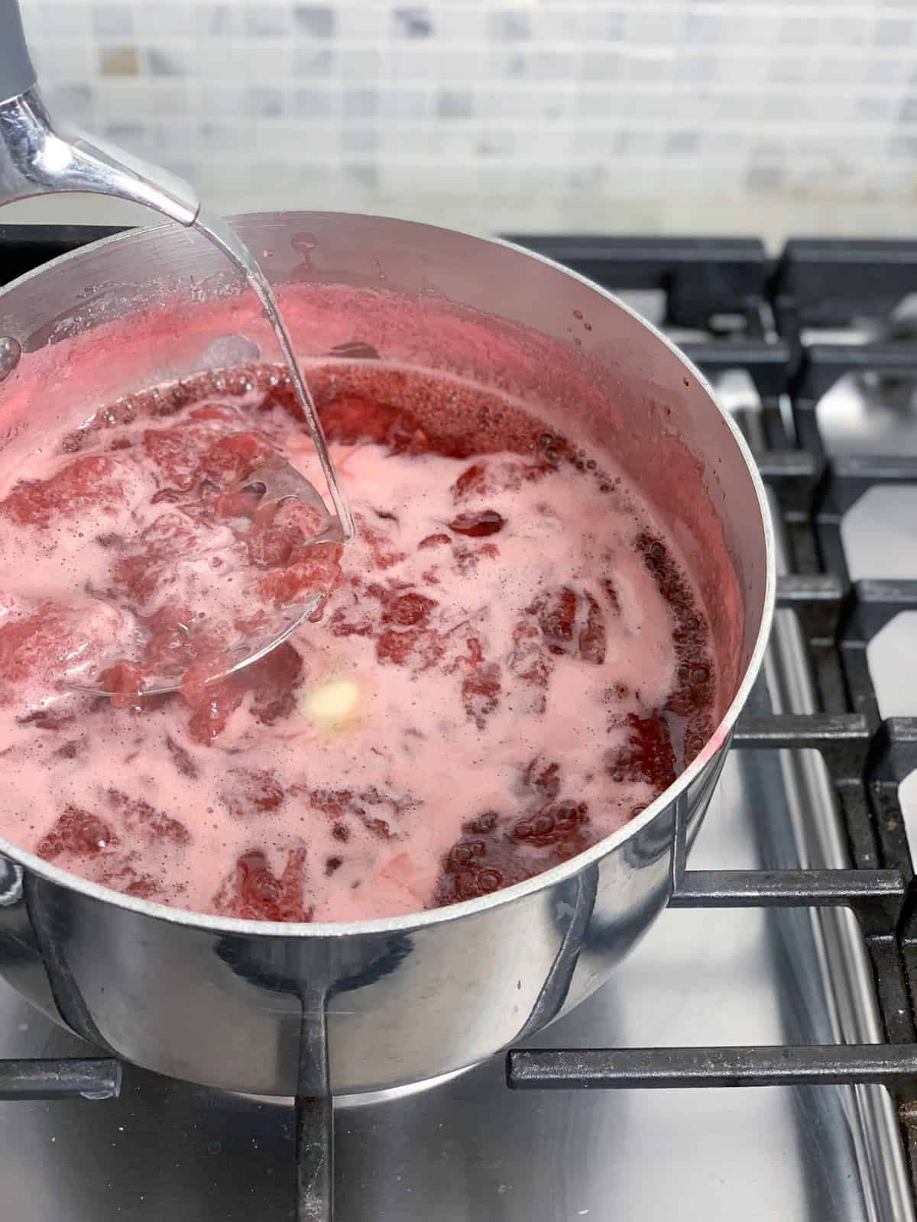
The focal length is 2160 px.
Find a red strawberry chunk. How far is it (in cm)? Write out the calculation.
Pixel: (266, 889)
Edge pixels: (214, 896), (305, 885)
Apparent size = sqrt((305 - 214)^2 + (896 - 885)^2) = 92 px
Actual size ≈ 2.2 cm
Distance = focal length * actual size / apparent size = 2160 * 2.2 / 92 = 51.7 cm
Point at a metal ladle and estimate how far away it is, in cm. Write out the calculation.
Pixel: (289, 614)
Edge pixels: (164, 694), (313, 486)
Apparent size = sqrt((313 - 164)^2 + (694 - 486)^2) = 256 px
Actual size ≈ 7.3 cm
Distance = focal length * actual size / apparent size = 2160 * 7.3 / 256 = 61.6 cm
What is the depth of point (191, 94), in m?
0.710
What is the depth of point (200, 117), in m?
0.718
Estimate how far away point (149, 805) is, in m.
0.547
